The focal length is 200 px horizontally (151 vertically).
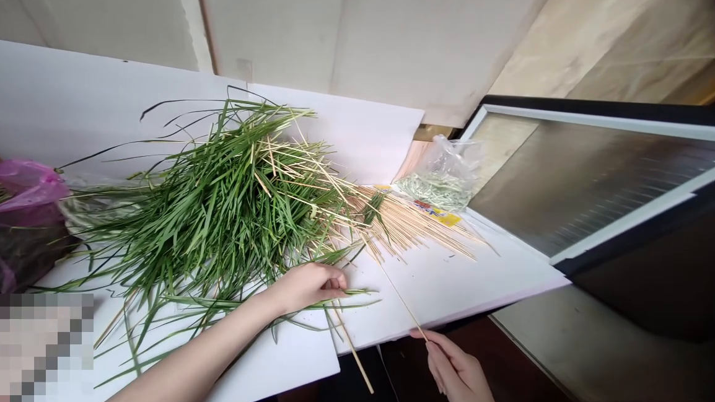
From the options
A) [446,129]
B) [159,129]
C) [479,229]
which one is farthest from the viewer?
[446,129]

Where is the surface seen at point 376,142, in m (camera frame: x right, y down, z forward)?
(0.062, -0.262, 0.678)

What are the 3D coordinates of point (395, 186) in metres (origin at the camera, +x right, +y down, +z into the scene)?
(0.152, -0.078, 0.835)

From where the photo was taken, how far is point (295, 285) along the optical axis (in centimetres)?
26.1

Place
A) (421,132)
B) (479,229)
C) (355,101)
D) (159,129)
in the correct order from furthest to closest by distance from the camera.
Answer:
(421,132) → (479,229) → (355,101) → (159,129)

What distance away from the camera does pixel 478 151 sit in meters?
0.69

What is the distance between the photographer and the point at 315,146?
1.590ft

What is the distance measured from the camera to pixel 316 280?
277mm

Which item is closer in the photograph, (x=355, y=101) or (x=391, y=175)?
(x=355, y=101)

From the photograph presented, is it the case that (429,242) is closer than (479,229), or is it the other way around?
(429,242)

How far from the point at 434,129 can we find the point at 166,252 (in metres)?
1.00

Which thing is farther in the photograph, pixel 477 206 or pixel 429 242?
pixel 477 206

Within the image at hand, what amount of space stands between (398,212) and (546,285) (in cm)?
38.4

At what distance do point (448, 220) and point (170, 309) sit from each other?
68.2 centimetres

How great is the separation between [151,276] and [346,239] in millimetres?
350

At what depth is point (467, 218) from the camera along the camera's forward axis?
697 mm

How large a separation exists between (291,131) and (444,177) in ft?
1.68

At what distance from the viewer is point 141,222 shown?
34.3cm

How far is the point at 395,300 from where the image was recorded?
35.6 centimetres

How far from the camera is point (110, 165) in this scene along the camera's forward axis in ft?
1.57

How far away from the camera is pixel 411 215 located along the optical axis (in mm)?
622

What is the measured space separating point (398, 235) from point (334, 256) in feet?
0.65

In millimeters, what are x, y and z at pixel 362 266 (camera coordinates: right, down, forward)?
(9, 178, 411)
